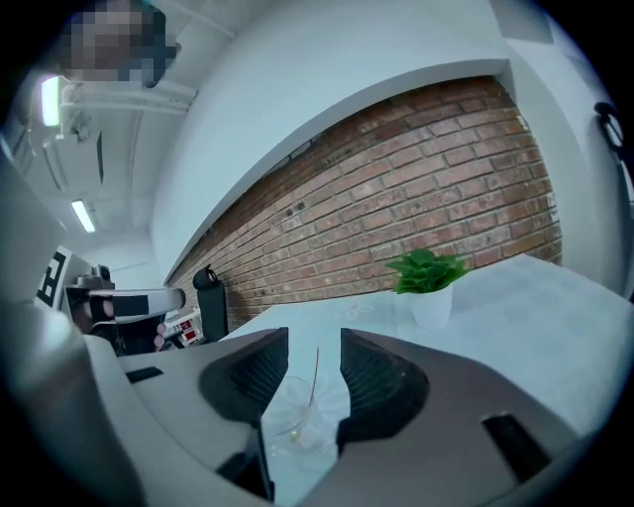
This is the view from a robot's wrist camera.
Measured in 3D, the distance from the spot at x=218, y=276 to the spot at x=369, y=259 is 121.7 centimetres.
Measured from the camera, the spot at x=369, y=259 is 54.5 centimetres away.
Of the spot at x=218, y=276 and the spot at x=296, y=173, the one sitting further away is the spot at x=218, y=276.
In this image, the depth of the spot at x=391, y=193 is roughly 46.6 centimetres.
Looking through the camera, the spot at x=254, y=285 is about 90.6 centimetres away.
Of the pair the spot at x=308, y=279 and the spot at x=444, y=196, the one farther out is the spot at x=308, y=279.
